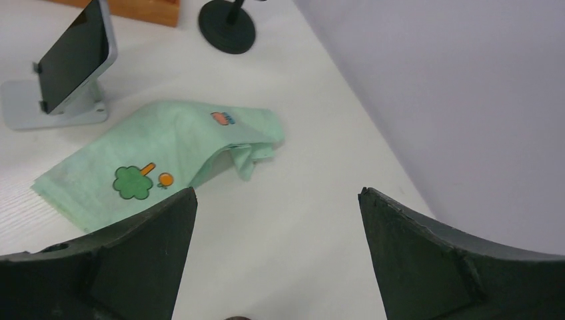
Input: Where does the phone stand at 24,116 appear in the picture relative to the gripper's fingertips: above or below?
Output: Above
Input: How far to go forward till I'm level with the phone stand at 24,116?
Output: 19 cm
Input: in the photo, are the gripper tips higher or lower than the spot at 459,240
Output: Higher
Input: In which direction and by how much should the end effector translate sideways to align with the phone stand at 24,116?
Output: Left 33 cm
